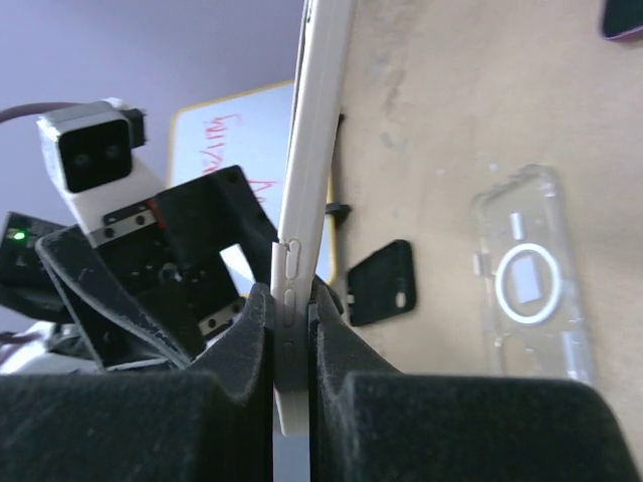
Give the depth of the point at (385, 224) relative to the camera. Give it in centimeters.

50.6 cm

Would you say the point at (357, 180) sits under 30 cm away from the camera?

Nope

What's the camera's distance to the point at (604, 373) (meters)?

0.246 m

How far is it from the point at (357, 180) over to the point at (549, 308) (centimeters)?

34.8 cm

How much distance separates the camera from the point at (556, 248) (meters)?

0.283 m

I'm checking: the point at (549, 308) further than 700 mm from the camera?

Nope

